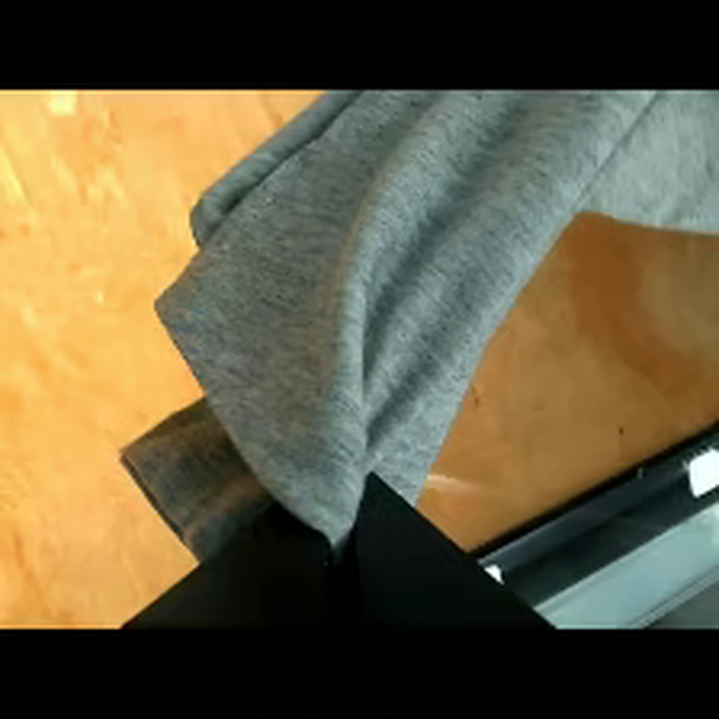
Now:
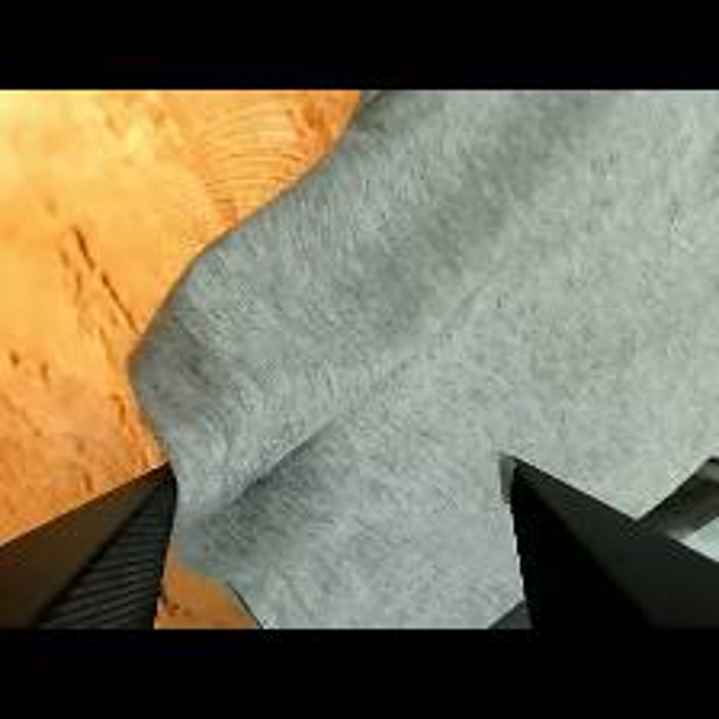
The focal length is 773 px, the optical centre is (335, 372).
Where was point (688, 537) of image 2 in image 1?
[647, 545]
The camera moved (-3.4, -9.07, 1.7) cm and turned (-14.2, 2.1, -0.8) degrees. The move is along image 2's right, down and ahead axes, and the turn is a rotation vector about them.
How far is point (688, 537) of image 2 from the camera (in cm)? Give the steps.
Match in image 1: (647, 545)
Lens distortion: small
Without the rotation = (647, 545) rotated by (14.2, -2.1, 0.8) degrees = (606, 354)
Shift in y = 354 - 537 = -183 px
Pixels from centre = 354 - 372 = -18 px
Depth = (focal length * move down - pixels from centre * move ahead) / shift = (773 * (-9.07) - (-18) * 1.7) / (-183) = (-7011.11 - (-30.6)) / (-183) = -6980.51 / (-183) = 38.1 cm
